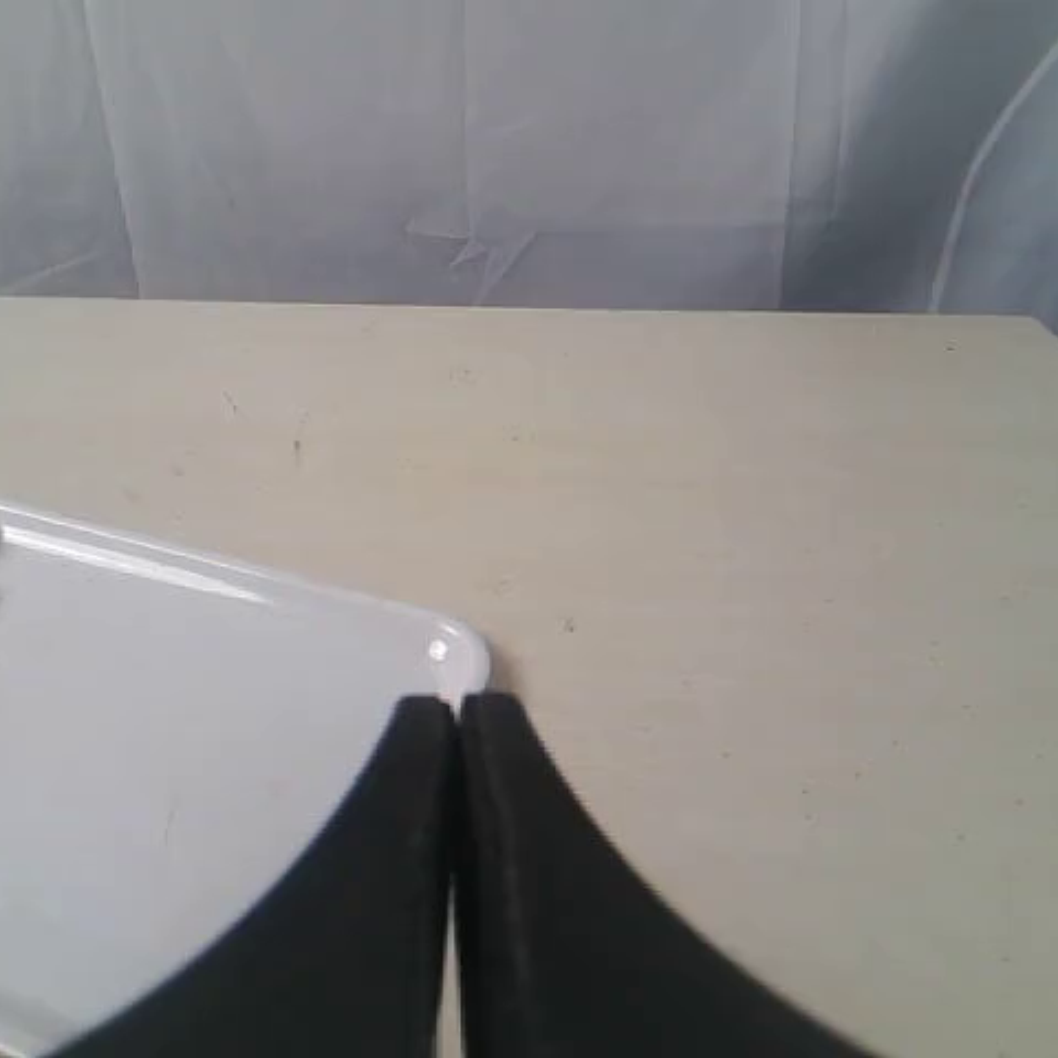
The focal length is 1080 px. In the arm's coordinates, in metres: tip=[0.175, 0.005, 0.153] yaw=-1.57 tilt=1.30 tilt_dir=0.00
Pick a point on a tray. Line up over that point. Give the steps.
Tray: pixel (159, 748)
Going straight down, the gripper lands: below the picture
Offset right in the picture: about -0.096 m
Offset up in the picture: about 0.160 m
Picture right, in the arm's axes = (cos(yaw), sin(yaw)) = (cos(-1.57), sin(-1.57)) = (0.001, -1.000)
Picture up, in the arm's axes = (-sin(yaw), cos(yaw)) = (1.000, 0.001)
Move = offset right * picture right + offset up * picture up = -0.096 * (0.001, -1.000) + 0.160 * (1.000, 0.001) = (0.160, 0.096) m
Target = tip + move = (0.175, 0.005) + (0.160, 0.096) = (0.335, 0.101) m
Length of the move = sqrt(0.160^2 + 0.096^2) = 0.187 m
Lined up already (within 0.02 m)? 0.187 >= 0.02, so no
